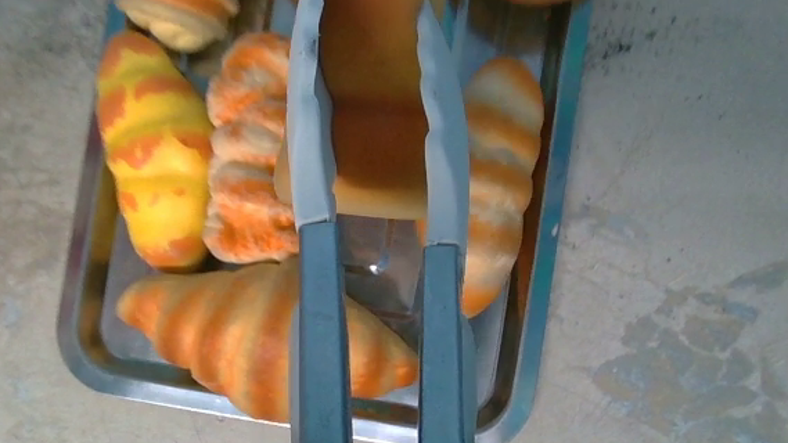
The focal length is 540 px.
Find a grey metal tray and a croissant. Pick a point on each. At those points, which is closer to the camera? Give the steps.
Grey metal tray: at (107, 355), depth: about 30.2 cm
Croissant: at (187, 8), depth: about 27.4 cm
Compare the depths: 27.4 < 30.2
Closer: croissant
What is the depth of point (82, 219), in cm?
30.0
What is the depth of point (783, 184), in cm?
28.1
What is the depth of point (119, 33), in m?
0.302
